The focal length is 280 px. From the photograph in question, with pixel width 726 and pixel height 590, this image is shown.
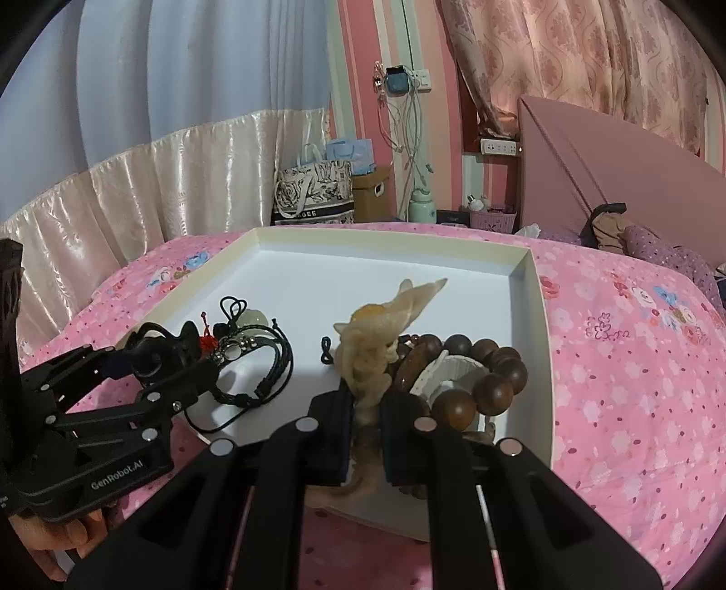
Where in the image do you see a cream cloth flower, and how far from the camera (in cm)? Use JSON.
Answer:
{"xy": [377, 336], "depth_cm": 10.1}

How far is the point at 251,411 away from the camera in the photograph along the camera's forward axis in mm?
164

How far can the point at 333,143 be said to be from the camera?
3.351 ft

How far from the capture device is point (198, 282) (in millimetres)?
272

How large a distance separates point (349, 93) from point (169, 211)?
0.866 meters

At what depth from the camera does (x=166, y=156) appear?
0.451m

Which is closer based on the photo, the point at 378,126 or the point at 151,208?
the point at 151,208

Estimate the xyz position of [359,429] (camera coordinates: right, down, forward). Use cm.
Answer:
(-0.2, 5.0, 9.8)

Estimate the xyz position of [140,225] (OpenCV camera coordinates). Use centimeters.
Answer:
(-47.3, -15.5, 44.0)

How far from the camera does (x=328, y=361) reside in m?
0.193

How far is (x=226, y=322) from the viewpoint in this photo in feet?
0.807

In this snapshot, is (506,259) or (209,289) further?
(209,289)

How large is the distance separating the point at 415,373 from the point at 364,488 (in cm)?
6.6

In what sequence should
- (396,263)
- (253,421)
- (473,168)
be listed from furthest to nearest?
(473,168), (396,263), (253,421)

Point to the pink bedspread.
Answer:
[635,363]

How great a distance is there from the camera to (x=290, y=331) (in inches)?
8.88

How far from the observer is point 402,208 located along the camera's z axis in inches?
46.29

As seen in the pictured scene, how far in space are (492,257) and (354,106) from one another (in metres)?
1.061

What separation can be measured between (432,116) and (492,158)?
28.6 cm
